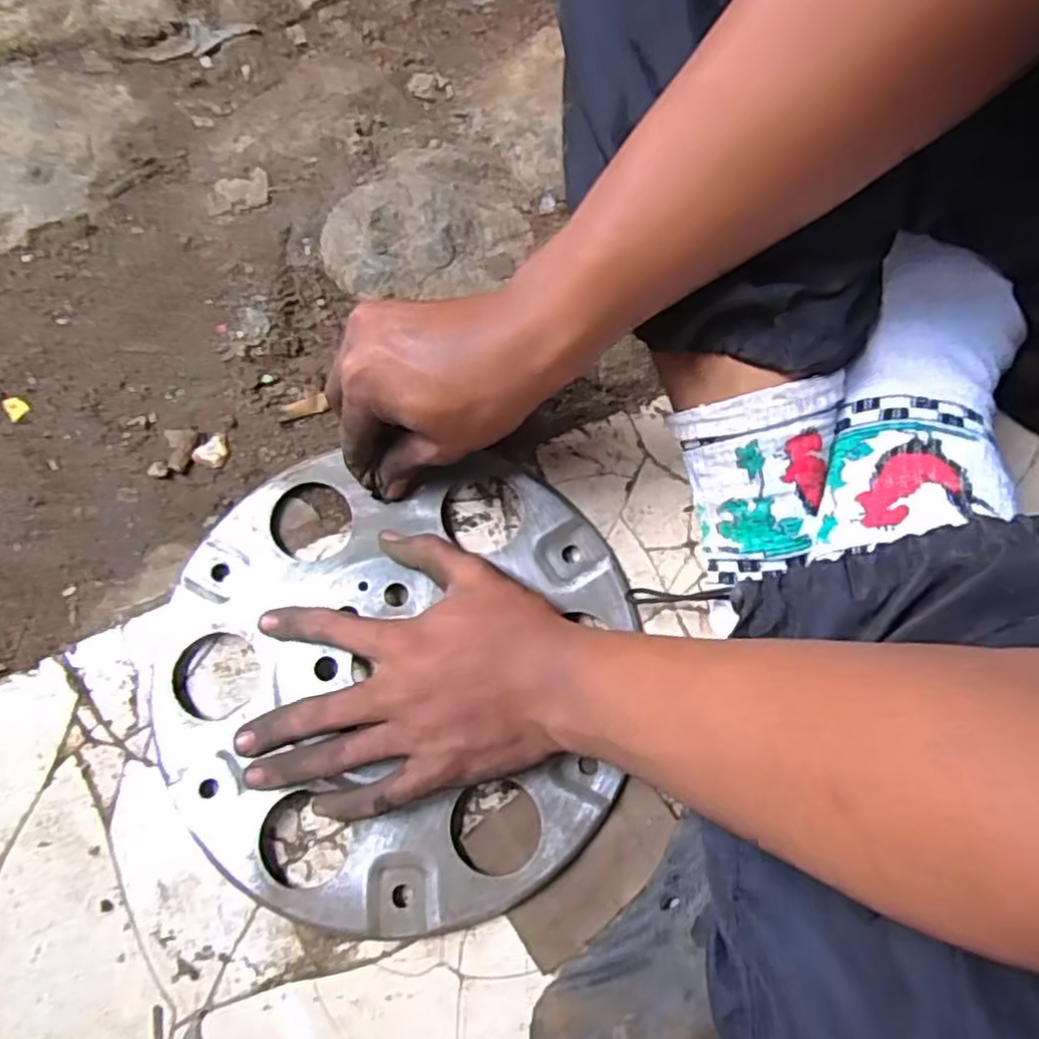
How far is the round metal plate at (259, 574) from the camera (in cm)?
40.2
